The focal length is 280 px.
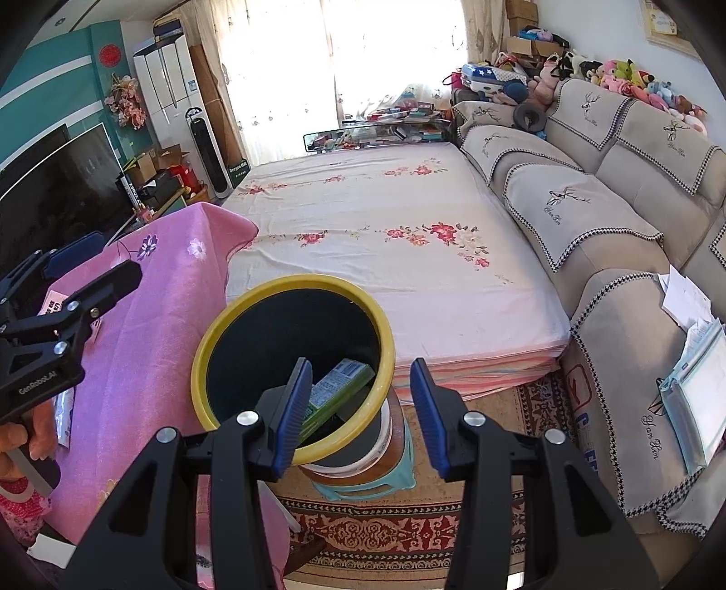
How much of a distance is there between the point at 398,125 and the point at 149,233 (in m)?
2.234

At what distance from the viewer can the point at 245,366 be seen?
0.353 meters

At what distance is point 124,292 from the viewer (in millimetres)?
115

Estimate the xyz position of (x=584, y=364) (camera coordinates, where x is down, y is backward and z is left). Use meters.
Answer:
(0.207, -0.632, -0.689)

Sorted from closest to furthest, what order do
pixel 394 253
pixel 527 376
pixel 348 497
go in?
pixel 348 497, pixel 527 376, pixel 394 253

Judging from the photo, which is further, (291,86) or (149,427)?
(291,86)

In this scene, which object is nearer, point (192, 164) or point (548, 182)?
point (548, 182)

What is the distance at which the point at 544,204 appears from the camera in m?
0.830

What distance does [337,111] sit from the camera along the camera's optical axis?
7.347 feet

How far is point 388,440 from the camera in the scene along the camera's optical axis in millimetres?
481

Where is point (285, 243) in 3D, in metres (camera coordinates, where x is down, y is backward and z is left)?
(-0.248, -1.253, 0.345)

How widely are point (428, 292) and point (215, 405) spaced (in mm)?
778

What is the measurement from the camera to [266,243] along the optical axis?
128.6cm

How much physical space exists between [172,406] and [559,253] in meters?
1.022

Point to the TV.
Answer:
[59, 191]

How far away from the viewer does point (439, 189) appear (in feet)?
4.696

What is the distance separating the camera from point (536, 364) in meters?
0.759

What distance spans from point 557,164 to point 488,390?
1153 mm
